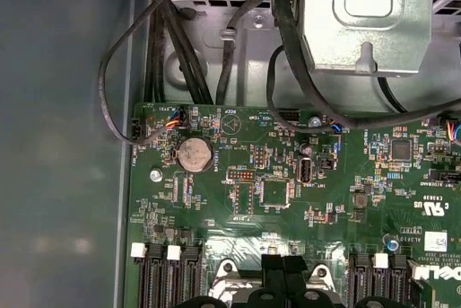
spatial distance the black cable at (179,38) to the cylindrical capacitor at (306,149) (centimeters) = 10.6
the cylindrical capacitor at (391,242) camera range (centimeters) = 20.2
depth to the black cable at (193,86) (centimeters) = 22.7
